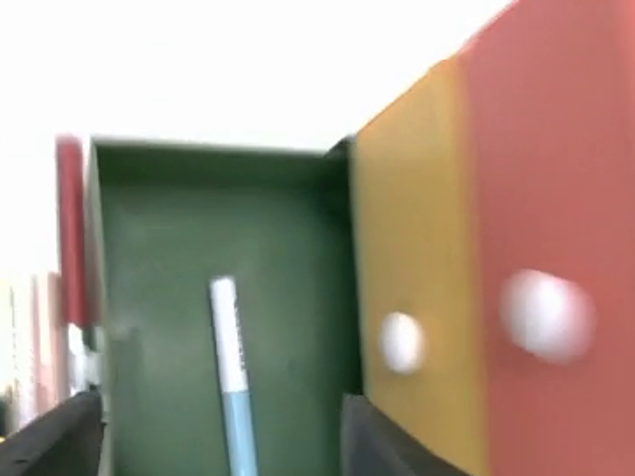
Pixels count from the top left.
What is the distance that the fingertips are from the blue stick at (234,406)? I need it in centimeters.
Approx. 18.9 centimetres

